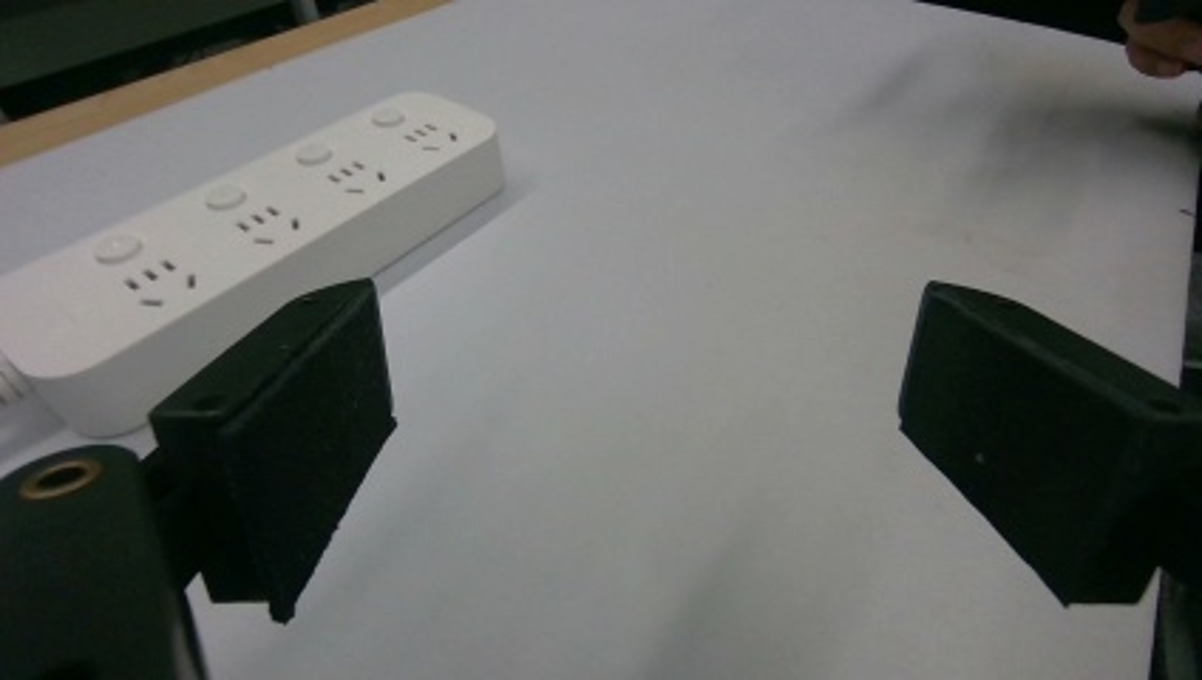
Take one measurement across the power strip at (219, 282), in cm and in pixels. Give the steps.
Actual size ≈ 19.3 cm
Edges: (23, 373), (497, 154)
Size in pixels = √((497 - 23)² + (373 - 154)²) = 522 px
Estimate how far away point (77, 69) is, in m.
1.307
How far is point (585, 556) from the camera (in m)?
0.180
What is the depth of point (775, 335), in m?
0.243
